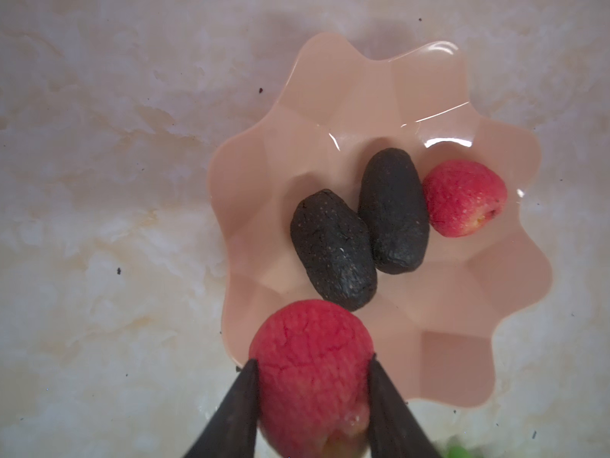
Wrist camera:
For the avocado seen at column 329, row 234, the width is 5.1 cm.
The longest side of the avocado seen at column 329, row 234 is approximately 8.1 cm.
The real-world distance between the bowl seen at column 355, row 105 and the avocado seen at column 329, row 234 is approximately 9.8 cm.
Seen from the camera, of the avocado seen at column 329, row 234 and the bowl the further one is the bowl.
